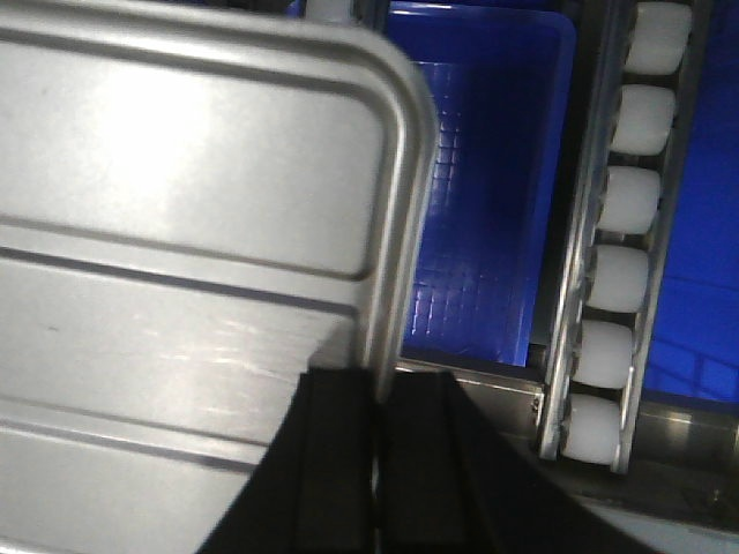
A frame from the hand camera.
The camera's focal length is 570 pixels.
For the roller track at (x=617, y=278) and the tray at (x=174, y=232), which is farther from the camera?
roller track
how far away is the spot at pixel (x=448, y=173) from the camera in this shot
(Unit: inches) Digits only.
28.9
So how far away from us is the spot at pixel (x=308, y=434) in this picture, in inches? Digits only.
3.6
